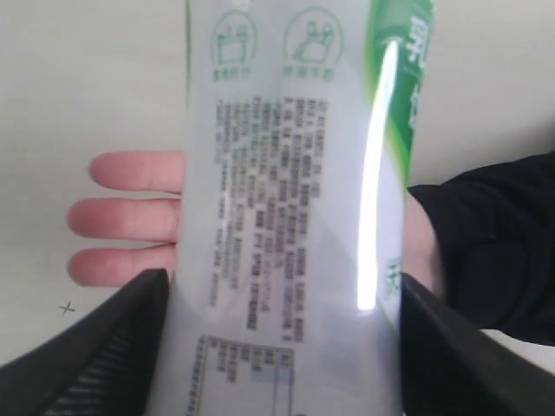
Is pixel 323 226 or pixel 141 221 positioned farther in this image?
pixel 141 221

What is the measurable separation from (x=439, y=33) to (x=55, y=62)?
0.304 meters

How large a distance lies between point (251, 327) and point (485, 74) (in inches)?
14.82

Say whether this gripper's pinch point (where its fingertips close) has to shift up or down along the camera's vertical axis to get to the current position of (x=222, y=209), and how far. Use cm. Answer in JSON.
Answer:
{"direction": "up", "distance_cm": 2.8}

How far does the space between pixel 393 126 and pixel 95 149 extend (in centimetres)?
25.7

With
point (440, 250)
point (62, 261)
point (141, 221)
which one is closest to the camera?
point (141, 221)

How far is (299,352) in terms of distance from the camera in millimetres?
76

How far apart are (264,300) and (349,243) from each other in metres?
0.019

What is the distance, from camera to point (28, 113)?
284mm

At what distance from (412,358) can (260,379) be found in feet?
0.123

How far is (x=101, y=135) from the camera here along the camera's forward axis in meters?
0.295

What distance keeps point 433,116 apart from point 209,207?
1.050 feet

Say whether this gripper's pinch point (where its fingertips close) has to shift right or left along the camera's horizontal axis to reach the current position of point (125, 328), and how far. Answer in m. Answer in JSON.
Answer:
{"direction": "left", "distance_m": 0.031}

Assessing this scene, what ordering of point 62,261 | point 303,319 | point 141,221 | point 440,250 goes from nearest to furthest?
point 303,319
point 141,221
point 440,250
point 62,261

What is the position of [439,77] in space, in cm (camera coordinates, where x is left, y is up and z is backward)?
(-13.9, 9.5, -36.6)

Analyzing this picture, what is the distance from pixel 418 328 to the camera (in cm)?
8.7

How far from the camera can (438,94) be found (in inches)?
14.35

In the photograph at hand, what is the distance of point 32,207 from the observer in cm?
28.1

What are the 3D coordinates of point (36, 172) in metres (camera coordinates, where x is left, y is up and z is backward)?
(0.157, 0.010, -0.283)

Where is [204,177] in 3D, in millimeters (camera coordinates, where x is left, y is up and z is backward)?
(14, 2, -85)

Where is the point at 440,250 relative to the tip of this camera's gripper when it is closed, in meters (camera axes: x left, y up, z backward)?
(-0.085, -0.001, -0.106)

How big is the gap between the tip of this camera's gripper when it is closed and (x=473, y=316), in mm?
142

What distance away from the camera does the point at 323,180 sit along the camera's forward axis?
79mm

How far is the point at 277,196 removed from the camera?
0.079m

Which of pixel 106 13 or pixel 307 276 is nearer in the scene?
pixel 307 276

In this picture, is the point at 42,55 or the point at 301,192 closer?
the point at 301,192

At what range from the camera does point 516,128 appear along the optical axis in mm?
380
